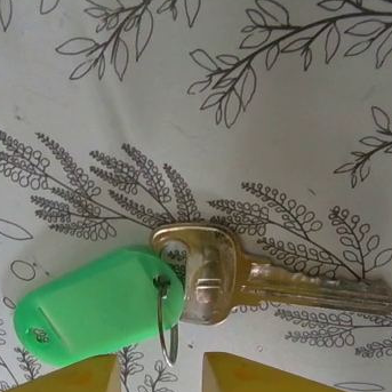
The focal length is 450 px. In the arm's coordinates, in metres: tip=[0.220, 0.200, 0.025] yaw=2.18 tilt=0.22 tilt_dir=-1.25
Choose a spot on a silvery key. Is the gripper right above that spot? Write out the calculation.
Silvery key: at (245, 280)
Where the gripper would land: (173, 333)
Error right in the picture ≈ 0.016 m
Error up in the picture ≈ 0.016 m
Picture right, in the arm's axes = (cos(yaw), sin(yaw)) = (cos(2.18), sin(2.18)) = (-0.572, 0.820)
Picture up, in the arm's axes = (-sin(yaw), cos(yaw)) = (-0.820, -0.572)
Move = error right × picture right + error up × picture up = 0.016 × (-0.572, 0.820) + 0.016 × (-0.820, -0.572) = (-0.022, 0.004) m
Target = tip + move = (0.220, 0.200) + (-0.022, 0.004) = (0.198, 0.204) m
Length of the move = √((-0.022)² + 0.004²) = 0.022 m
Lined up (within 0.02 m)? 0.022 ≥ 0.02, so no
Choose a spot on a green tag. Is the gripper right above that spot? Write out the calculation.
Green tag: at (102, 310)
Where the gripper would land: (173, 333)
Error right in the picture ≈ -0.017 m
Error up in the picture ≈ 0.005 m
Picture right, in the arm's axes = (cos(yaw), sin(yaw)) = (cos(2.18), sin(2.18)) = (-0.572, 0.820)
Picture up, in the arm's axes = (-sin(yaw), cos(yaw)) = (-0.820, -0.572)
Move = error right × picture right + error up × picture up = -0.017 × (-0.572, 0.820) + 0.005 × (-0.820, -0.572) = (0.006, -0.017) m
Target = tip + move = (0.220, 0.200) + (0.006, -0.017) = (0.226, 0.183) m
Length of the move = √(0.006² + (-0.017)²) = 0.018 m
Lined up (within 0.02 m)? 0.018 < 0.02, so yes
